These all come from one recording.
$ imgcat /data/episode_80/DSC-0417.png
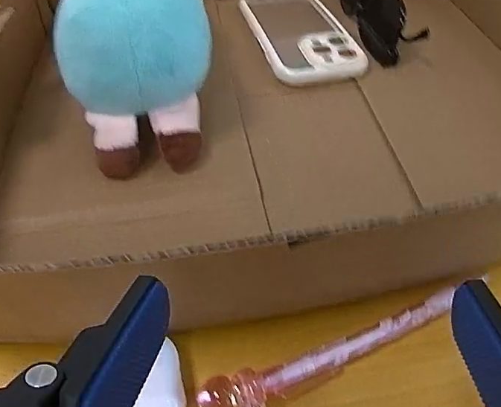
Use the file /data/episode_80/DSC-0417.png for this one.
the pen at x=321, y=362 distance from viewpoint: 19 cm.
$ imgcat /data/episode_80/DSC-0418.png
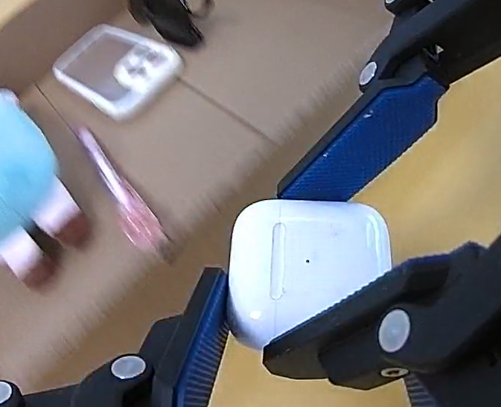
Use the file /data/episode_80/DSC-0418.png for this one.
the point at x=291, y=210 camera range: 11 cm.
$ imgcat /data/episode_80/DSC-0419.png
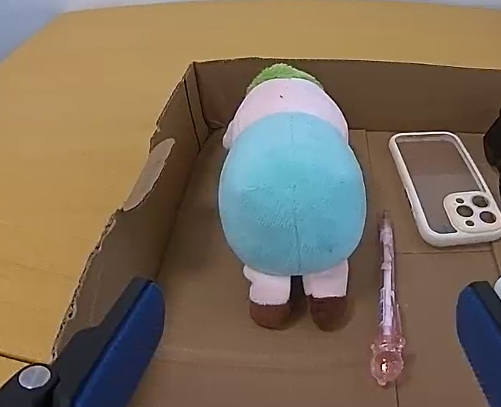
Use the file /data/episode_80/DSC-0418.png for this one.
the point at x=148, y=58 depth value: 35 cm.
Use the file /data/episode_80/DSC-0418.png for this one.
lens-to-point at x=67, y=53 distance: 41 cm.
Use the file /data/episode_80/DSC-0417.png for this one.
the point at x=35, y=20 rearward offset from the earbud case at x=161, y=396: 18 cm.
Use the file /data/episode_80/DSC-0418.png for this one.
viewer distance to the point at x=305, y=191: 13 cm.
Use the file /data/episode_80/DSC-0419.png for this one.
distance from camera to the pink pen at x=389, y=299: 29 cm.
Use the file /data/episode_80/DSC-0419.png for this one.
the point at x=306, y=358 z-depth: 28 cm.
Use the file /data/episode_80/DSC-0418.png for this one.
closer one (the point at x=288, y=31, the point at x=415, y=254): The point at x=415, y=254.
